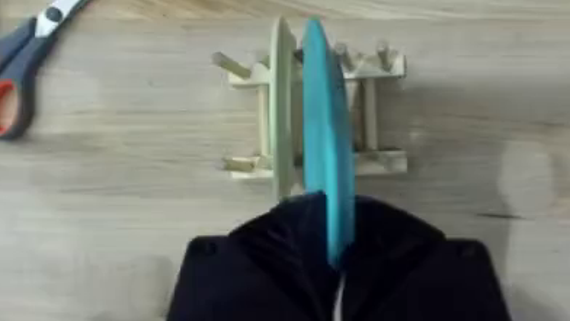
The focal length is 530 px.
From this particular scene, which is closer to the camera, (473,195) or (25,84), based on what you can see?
(473,195)

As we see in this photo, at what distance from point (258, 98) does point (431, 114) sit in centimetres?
12.7

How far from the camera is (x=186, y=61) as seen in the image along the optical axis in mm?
414

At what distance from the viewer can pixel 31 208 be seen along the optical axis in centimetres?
44.0

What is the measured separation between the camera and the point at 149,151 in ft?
1.37

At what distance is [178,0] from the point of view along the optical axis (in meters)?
0.42

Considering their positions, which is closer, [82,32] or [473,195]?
[473,195]

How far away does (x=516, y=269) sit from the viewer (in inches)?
13.93

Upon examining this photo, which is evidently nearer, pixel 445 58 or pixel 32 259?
pixel 445 58

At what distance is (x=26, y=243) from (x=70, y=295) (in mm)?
55

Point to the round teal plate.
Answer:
(326, 141)

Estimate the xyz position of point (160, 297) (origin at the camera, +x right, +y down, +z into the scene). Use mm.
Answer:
(-94, 104, 413)

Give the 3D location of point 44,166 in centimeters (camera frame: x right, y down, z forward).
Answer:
(-18.9, 0.5, 43.9)

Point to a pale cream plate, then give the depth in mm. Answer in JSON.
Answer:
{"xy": [282, 99], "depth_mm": 275}

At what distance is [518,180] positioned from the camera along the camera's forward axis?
0.35 meters

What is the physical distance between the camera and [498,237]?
0.36 metres

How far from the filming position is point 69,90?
0.44 m

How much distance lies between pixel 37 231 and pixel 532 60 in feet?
1.30

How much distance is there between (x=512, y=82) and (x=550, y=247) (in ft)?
0.39
